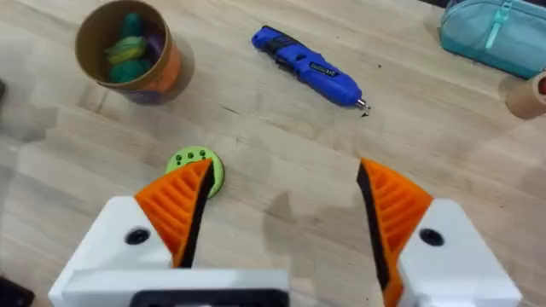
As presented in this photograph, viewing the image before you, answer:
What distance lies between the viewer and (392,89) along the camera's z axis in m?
0.524

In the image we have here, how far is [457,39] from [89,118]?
62.7 cm

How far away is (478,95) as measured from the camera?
0.516 metres

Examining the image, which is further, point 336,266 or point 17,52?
point 17,52

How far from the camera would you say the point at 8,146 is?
531 millimetres

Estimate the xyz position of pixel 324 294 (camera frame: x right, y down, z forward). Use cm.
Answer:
(7.2, 21.9, 46.8)

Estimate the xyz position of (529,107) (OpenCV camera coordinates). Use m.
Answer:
(0.388, -0.064, 0.479)

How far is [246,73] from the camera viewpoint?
21.20 inches

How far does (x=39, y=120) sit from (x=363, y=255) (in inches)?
22.99

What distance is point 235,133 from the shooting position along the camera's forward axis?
519 mm

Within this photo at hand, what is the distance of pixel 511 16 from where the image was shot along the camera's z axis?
45.2cm

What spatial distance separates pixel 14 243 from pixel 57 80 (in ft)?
0.918

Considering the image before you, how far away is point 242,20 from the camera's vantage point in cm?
55.8

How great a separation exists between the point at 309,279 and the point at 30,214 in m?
0.461

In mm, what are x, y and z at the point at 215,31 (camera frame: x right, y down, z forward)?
(-109, -211, 556)

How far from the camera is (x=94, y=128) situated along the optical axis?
0.531 m

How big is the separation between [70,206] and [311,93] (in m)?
0.438

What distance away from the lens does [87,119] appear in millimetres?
534

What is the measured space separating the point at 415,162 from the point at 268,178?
0.776ft
